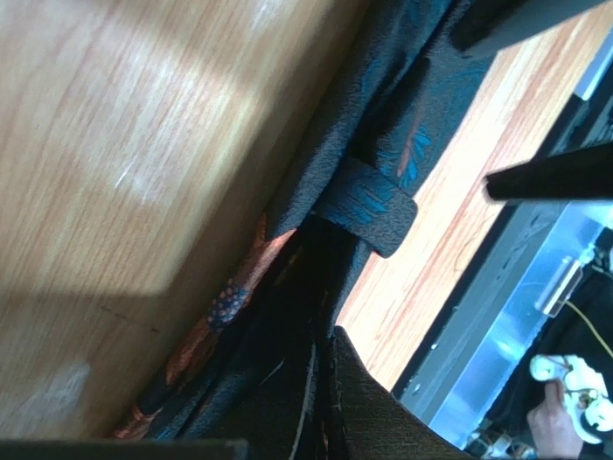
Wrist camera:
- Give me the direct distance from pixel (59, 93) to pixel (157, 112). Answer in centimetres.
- approx 1.7 centimetres
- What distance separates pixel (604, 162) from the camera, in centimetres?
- The depth is 8.6 centimetres.
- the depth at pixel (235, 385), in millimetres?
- Approximately 130 millimetres.
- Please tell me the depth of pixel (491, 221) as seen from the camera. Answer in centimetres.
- It's 29.1 centimetres away.
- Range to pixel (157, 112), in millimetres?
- The camera is 90 millimetres from pixel (157, 112).
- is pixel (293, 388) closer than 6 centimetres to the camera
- Nope
